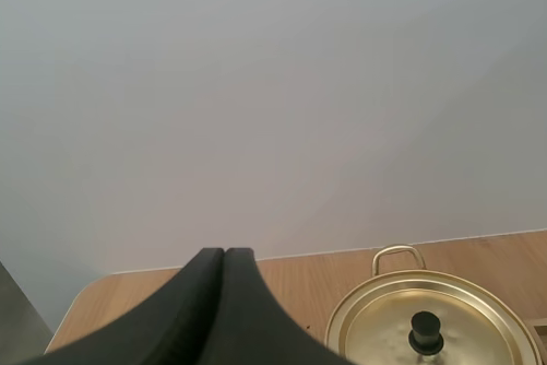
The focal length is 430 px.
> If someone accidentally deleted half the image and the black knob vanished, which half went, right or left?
right
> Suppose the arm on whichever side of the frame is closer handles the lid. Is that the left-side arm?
no
